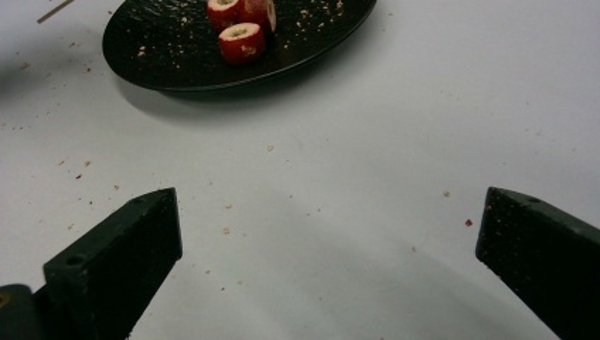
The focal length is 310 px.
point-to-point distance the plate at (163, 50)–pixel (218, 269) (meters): 0.170
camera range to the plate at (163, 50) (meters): 0.223
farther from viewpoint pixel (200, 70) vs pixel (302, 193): pixel (200, 70)
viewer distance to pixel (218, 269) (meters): 0.134
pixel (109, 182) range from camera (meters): 0.174
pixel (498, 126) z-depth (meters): 0.155
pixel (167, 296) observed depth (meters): 0.130
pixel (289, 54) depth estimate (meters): 0.188
